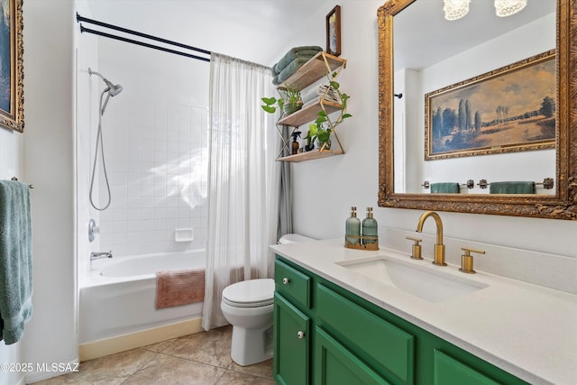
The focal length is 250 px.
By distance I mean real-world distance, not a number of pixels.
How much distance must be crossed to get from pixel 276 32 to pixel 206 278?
224 cm

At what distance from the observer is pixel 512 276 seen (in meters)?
0.92

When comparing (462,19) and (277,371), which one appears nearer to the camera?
(462,19)

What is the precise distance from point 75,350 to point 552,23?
2894 millimetres

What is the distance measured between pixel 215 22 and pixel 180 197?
175cm

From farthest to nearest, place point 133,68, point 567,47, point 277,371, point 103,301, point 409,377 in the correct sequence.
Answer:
point 133,68, point 103,301, point 277,371, point 567,47, point 409,377

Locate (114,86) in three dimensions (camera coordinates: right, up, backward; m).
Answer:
(-1.54, 0.94, -2.22)

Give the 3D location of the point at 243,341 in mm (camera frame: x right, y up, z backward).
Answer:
(-303, -1011, -1707)

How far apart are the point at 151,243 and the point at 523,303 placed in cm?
291

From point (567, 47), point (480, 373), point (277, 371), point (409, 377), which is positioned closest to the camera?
point (480, 373)

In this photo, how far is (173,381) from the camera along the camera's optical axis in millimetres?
1547

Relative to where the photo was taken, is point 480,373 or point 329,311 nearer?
point 480,373

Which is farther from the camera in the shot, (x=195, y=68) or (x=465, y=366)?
(x=195, y=68)

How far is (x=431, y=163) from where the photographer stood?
1211mm

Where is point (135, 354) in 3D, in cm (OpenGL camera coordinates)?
(-110, -117, -181)

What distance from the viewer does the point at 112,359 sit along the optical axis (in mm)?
1755

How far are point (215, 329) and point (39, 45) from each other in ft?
7.66

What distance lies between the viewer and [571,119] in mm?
804

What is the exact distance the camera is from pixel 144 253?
8.72 ft

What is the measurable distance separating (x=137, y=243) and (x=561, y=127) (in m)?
3.15

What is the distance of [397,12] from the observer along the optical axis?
1.37 m

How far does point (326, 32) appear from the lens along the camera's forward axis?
6.11ft

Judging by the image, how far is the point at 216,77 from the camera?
209 cm
